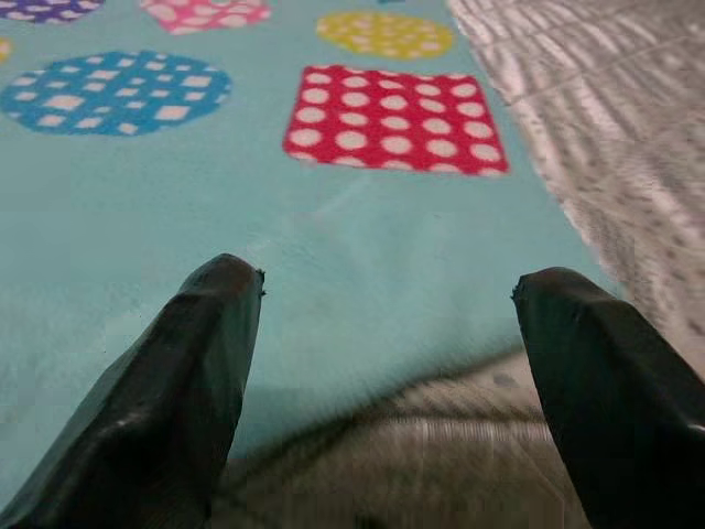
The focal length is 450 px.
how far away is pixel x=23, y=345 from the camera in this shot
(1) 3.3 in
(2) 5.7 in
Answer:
2
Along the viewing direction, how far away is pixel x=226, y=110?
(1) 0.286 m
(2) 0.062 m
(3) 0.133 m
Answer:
1
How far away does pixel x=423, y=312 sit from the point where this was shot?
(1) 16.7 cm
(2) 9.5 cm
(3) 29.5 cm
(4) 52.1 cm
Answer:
1
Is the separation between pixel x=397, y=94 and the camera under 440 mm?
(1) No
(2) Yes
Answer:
2
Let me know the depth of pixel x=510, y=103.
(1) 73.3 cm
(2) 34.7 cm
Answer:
2
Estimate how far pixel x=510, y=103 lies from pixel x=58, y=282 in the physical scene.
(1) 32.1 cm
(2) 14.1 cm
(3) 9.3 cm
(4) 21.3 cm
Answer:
1
